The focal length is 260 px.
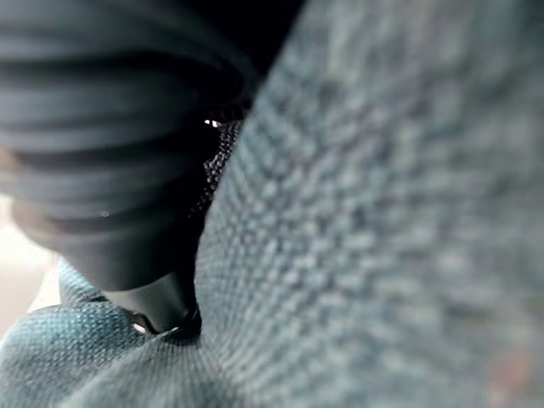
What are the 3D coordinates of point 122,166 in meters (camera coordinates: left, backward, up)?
(0.022, -0.039, 0.007)

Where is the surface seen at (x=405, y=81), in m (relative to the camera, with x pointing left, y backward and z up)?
(-0.015, -0.028, 0.015)

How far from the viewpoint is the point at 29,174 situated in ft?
0.12

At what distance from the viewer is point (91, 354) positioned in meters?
0.07

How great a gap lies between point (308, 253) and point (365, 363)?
0.01 meters

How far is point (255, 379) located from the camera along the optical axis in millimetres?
41

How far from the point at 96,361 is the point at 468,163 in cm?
9.0

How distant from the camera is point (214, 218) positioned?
4.9cm

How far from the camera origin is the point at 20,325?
0.07 metres

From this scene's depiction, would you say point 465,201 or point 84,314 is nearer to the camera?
point 465,201

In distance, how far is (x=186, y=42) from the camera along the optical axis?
0.03 metres

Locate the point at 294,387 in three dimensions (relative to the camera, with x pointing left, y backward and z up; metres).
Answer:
(-0.004, -0.035, -0.024)

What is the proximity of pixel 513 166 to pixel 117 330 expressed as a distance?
92 millimetres

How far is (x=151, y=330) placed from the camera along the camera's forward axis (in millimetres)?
67

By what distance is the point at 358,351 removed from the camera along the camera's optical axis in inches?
1.20

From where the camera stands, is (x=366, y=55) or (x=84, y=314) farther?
(x=84, y=314)

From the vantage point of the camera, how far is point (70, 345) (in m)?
0.07

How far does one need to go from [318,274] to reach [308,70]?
0.03 meters

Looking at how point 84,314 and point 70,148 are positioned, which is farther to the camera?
point 84,314

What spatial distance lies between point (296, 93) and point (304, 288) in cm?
2.7
